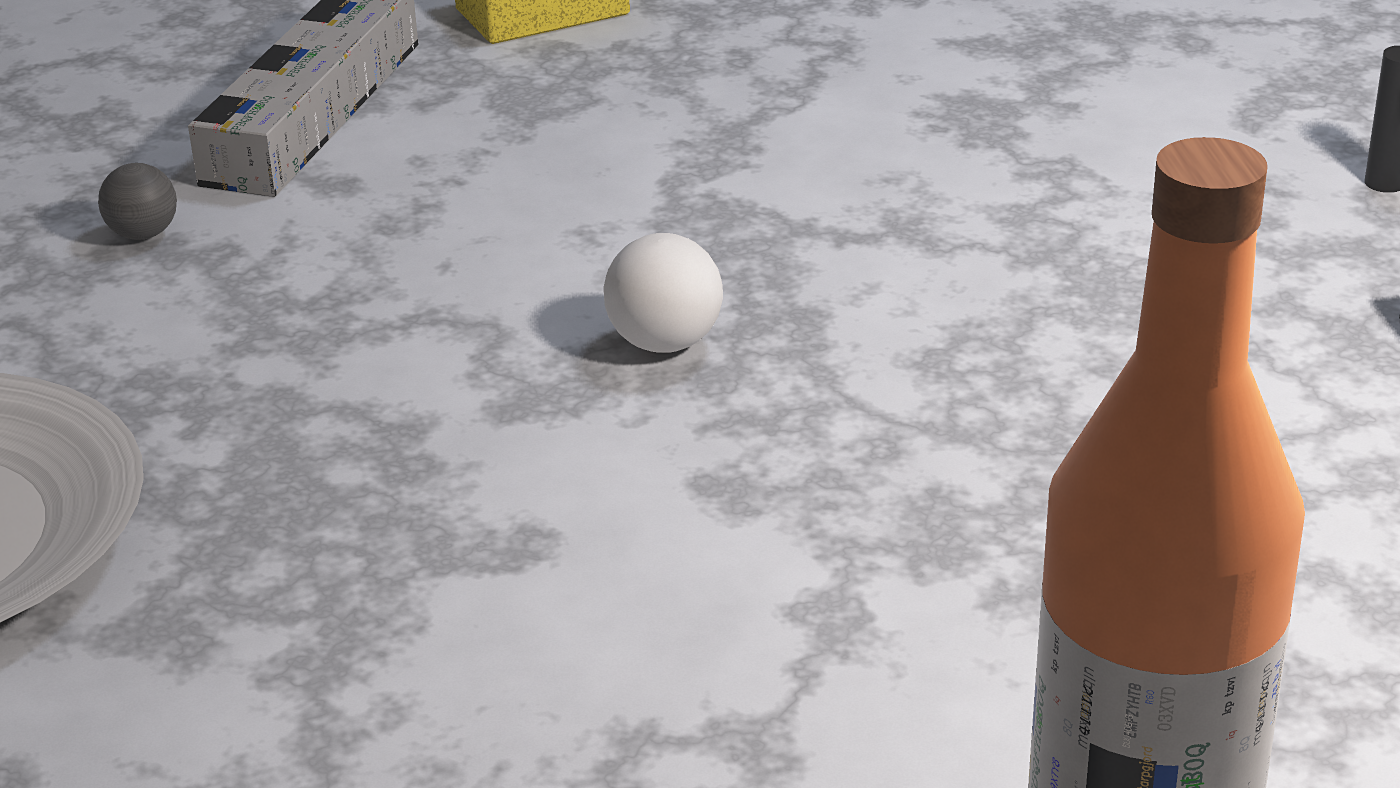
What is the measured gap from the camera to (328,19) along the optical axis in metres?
1.378

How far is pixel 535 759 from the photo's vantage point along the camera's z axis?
0.904 m

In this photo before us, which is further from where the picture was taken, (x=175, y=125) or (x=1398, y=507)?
(x=175, y=125)

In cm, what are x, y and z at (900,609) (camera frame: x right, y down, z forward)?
(8.2, 8.8, 97.4)

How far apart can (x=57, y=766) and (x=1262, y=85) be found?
0.793 metres

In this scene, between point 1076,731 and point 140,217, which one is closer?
point 1076,731

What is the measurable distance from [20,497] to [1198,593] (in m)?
0.570

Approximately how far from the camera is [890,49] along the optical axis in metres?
1.415

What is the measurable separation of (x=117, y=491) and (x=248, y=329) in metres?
0.163

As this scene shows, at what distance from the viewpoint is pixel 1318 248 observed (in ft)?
3.964

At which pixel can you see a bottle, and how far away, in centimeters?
[1173, 521], 68.5 centimeters

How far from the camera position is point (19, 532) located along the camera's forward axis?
1.026m

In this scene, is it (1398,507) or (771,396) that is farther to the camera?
(771,396)

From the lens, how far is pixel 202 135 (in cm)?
127.2

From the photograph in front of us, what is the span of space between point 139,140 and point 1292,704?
28.96 inches

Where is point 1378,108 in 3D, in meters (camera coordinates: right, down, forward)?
(0.352, -0.148, 1.236)

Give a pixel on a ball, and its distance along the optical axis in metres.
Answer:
(137, 201), 1.219 metres

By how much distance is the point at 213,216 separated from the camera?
126.4 cm

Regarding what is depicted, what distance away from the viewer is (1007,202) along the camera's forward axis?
4.121 feet
